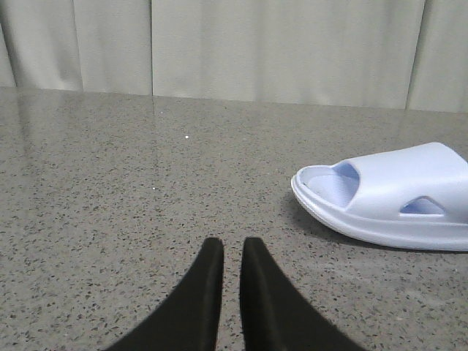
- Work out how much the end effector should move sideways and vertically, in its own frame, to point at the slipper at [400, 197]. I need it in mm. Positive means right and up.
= (119, -42)
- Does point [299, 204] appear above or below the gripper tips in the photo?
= above
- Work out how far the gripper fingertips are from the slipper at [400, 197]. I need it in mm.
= 182
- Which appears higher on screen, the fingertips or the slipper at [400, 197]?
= the slipper at [400, 197]
